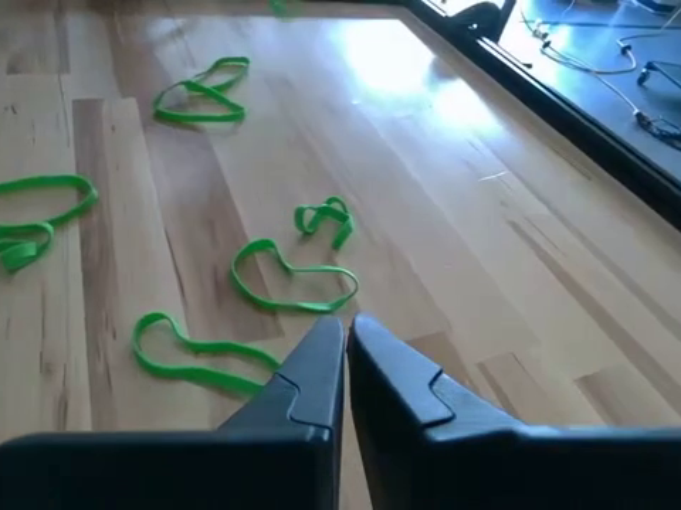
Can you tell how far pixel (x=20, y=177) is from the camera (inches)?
Roughly 10.0 in
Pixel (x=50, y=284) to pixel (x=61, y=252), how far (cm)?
Roughly 2.1 cm
